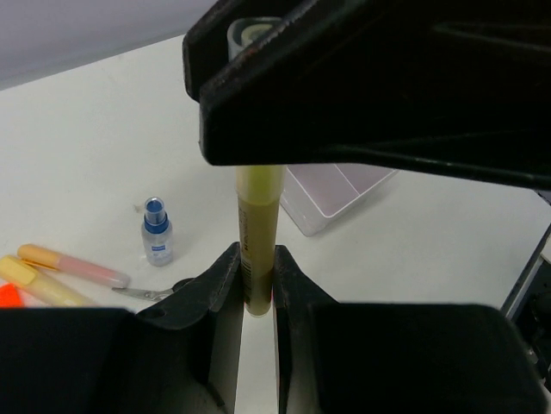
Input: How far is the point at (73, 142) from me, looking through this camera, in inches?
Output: ~17.8 inches
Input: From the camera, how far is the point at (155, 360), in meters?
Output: ~0.046 meters
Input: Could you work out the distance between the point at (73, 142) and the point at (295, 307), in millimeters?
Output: ~478 millimeters
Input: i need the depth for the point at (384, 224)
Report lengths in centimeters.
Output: ~52.4 centimeters
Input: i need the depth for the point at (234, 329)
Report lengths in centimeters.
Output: ~10.8 centimeters
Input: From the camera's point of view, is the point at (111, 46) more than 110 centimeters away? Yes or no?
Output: No
